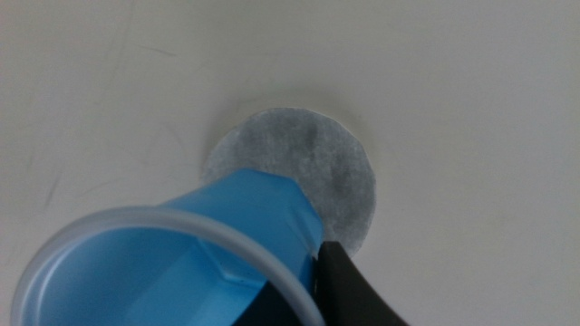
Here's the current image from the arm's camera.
d_depth(pixel column 183, row 38, the cup at column 227, row 225): 3.7cm.
lens-to-pixel column 125, row 143 distance: 20.8cm.
farther from camera (pixel column 119, row 262 vs pixel column 560, row 280): Pixel column 560, row 280.
